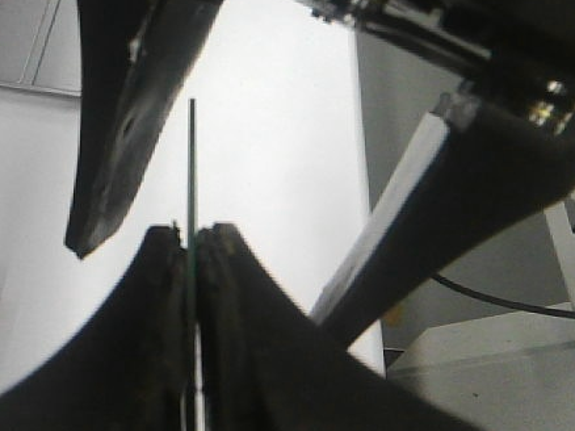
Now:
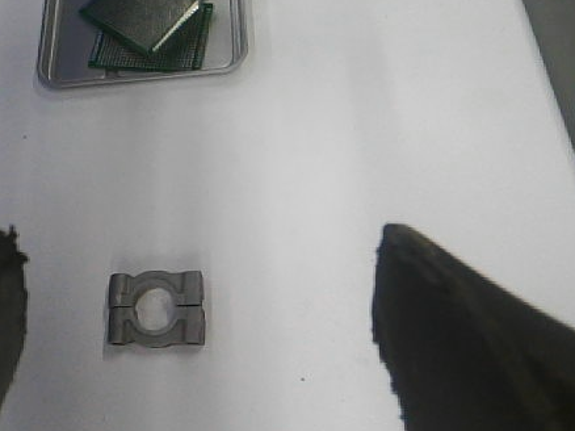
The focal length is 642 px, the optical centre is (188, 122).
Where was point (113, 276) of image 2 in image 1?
out of view
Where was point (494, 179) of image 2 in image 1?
[294, 251]
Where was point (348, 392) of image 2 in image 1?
out of view
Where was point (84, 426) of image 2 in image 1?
out of view
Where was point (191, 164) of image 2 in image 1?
[15, 178]
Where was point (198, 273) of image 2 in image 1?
out of view
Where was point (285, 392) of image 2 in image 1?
hidden
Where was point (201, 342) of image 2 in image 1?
out of view
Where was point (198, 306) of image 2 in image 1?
out of view
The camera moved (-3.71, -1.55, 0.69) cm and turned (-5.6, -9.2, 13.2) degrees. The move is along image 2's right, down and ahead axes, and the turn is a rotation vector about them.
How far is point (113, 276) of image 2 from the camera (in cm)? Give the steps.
Same point in image 1: out of view, so can't triangulate
Depth ~ 36.6 cm
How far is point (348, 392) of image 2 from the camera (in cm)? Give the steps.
Same point in image 1: out of view, so can't triangulate
Depth ~ 32.9 cm
